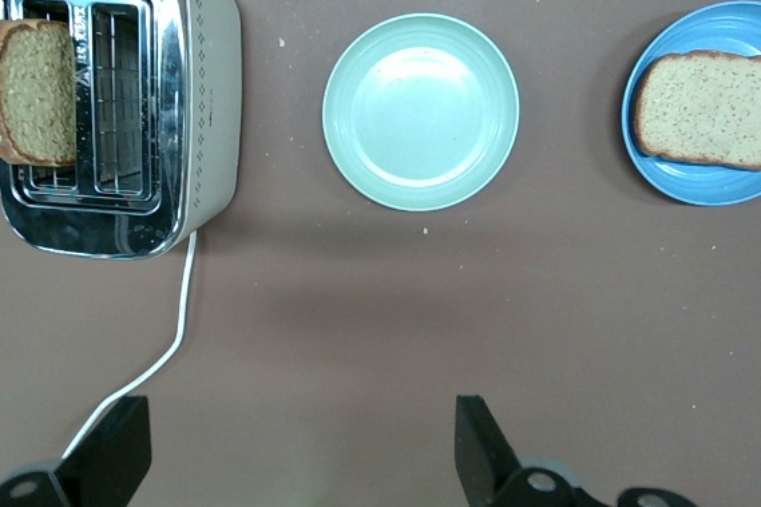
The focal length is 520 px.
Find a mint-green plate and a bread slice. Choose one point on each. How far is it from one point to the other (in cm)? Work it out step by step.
Mint-green plate: pixel (420, 117), depth: about 54.2 cm
Bread slice: pixel (22, 56), depth: about 35.5 cm
Offset across the image: about 30.5 cm
Depth offset = 54.2 - 35.5 = 18.7 cm
Straight-line distance = sqrt(offset across the image^2 + depth offset^2) = sqrt(30.5^2 + 18.7^2) = 35.8 cm
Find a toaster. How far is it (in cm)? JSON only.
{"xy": [153, 24], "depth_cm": 37.1}
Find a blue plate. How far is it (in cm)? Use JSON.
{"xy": [726, 27], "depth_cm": 50.6}
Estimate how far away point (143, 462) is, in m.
0.15
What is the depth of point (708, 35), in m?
0.51
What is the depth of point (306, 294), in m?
0.60
